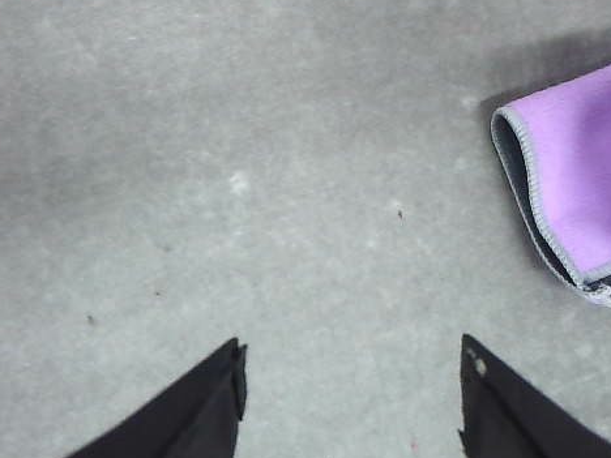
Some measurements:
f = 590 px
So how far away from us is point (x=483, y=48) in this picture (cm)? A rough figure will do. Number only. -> 31
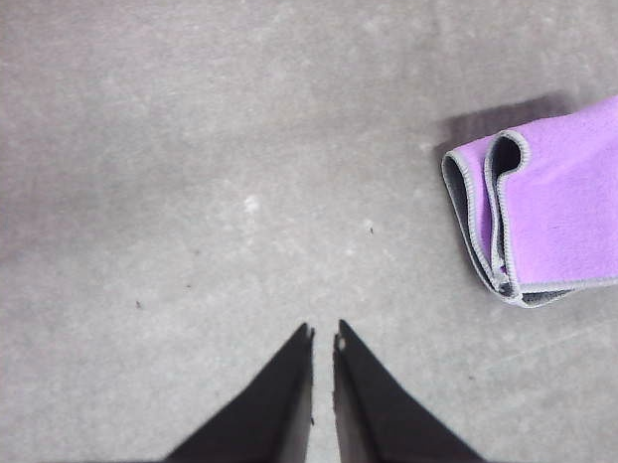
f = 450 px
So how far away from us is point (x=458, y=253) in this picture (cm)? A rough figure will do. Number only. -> 31
